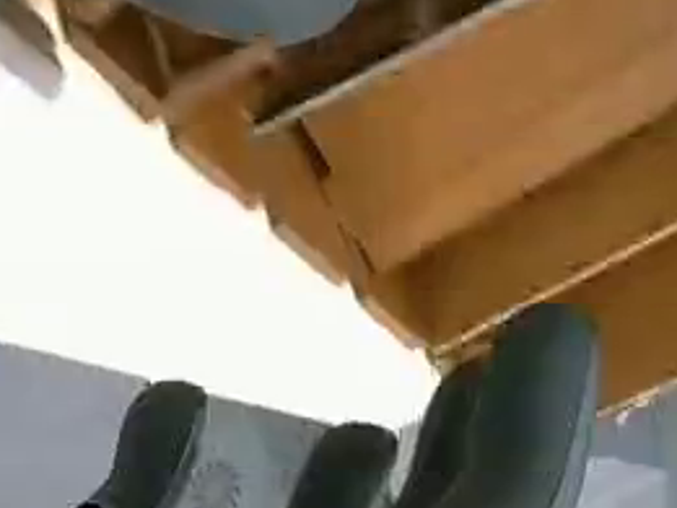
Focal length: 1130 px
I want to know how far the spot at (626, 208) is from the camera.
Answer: Roughly 21.9cm from the viewpoint.
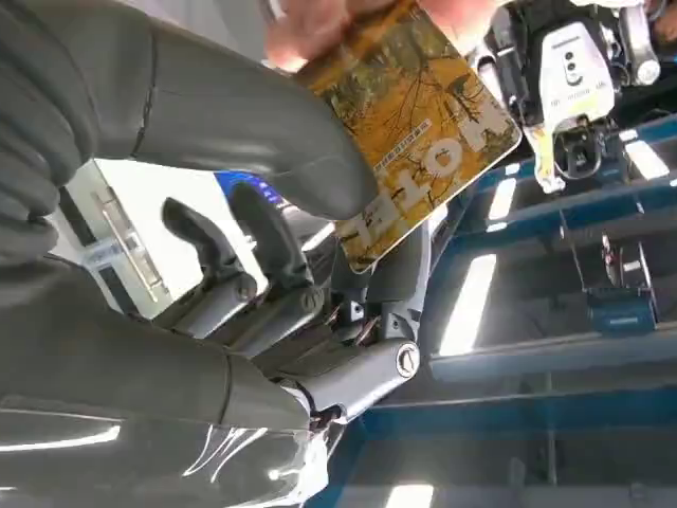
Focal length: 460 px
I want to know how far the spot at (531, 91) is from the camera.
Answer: Roughly 192.6cm from the viewpoint.
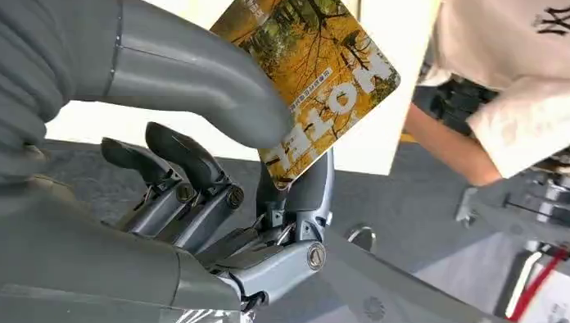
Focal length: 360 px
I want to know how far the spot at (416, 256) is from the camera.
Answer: Roughly 291.9cm from the viewpoint.
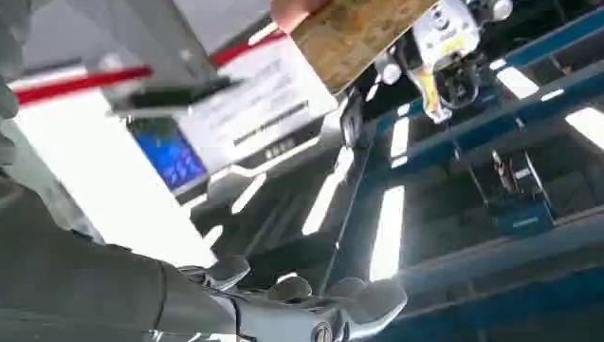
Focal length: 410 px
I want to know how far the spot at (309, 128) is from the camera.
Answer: Roughly 793.2cm from the viewpoint.
